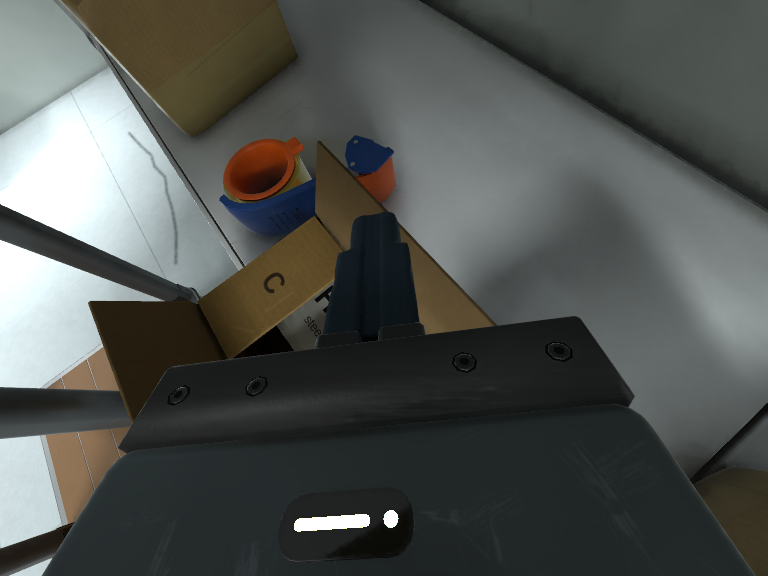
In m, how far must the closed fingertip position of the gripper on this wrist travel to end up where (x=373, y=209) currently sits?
0.049

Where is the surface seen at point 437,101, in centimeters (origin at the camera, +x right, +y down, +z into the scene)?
(7.2, -25.2, 42.1)

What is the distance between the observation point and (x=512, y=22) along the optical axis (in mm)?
417

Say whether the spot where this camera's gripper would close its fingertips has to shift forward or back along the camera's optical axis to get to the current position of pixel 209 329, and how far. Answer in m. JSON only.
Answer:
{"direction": "forward", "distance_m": 0.095}

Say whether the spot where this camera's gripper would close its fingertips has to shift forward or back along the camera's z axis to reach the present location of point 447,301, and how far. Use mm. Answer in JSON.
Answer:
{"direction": "forward", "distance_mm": 22}

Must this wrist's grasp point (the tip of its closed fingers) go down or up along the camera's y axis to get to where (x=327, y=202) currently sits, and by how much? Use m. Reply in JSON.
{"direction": "up", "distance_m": 0.042}

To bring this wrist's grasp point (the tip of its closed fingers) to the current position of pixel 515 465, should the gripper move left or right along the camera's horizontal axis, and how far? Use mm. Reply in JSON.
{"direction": "right", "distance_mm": 21}

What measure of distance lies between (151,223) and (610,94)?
1563 mm

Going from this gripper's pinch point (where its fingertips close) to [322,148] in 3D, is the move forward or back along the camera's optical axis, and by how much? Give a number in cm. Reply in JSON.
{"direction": "forward", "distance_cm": 5.9}

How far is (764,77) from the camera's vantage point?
0.268m

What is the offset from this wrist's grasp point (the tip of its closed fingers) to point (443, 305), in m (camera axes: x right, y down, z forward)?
(0.036, 0.034, 0.027)

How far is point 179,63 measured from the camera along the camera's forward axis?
39.5 centimetres

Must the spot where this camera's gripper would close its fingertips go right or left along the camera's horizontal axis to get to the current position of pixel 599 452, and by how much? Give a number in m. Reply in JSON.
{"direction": "right", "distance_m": 0.033}

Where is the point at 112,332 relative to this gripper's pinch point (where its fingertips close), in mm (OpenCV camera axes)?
(-165, 51, 40)

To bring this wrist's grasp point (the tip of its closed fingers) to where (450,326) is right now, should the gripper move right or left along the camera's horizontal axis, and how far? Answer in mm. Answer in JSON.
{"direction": "right", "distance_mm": 41}

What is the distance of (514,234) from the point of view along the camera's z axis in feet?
1.117

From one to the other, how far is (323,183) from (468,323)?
0.481 feet

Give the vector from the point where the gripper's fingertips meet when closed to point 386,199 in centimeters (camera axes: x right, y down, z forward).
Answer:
(0.5, -8.4, 22.9)

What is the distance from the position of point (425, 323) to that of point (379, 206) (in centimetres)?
7.9

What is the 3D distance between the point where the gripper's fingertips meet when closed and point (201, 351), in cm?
16.4
